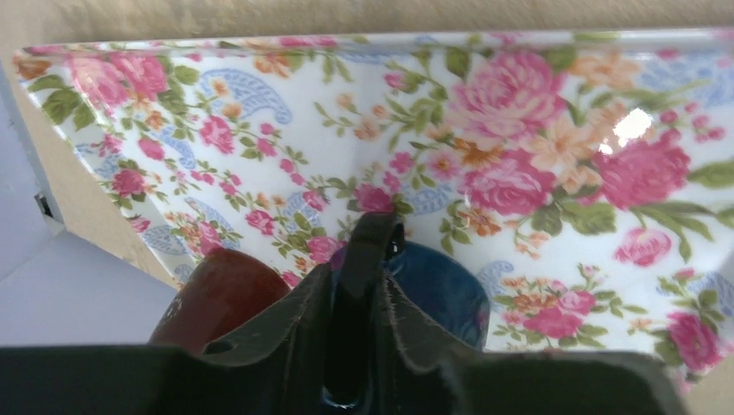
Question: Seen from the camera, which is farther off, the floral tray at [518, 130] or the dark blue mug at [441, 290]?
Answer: Farther: the dark blue mug

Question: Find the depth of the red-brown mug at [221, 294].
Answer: 21.4 centimeters or so.

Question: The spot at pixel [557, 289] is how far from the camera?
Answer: Around 16.2 centimeters.

